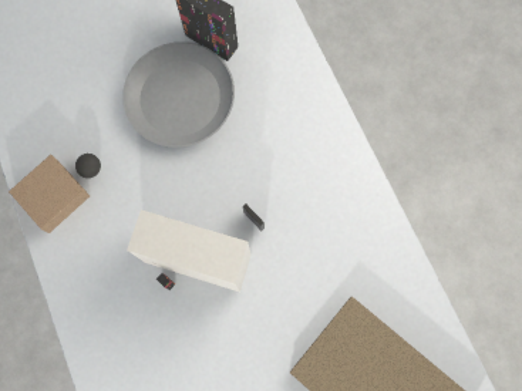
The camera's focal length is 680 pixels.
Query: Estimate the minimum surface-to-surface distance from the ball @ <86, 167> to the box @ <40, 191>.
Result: ~1.0 cm
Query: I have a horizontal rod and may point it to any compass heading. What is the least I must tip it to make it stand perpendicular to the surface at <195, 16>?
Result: ~1°
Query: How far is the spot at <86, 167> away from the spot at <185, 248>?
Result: ~25.7 cm
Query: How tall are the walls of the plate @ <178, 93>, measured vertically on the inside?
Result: ~2.0 cm
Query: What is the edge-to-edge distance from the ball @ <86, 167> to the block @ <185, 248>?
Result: ~13.4 cm
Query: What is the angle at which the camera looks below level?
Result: ~77°
